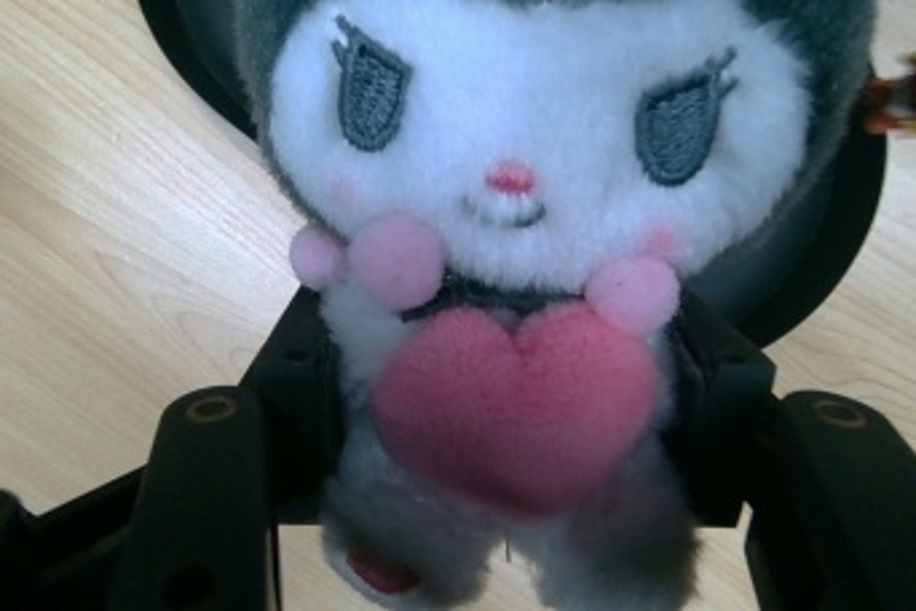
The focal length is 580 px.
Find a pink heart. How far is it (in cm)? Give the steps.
Position in the image: (512, 416)
Edge pixels: (415, 333), (615, 463)
Apparent size = √((615 − 415)² + (463 − 333)²) = 239 px
Real size ≈ 2.8 cm
Depth = focal length × real size / apparent size = 580 × 2.8 / 239 = 6.8 cm
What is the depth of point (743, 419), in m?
0.073
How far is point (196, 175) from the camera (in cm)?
25.4
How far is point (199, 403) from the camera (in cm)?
7.0
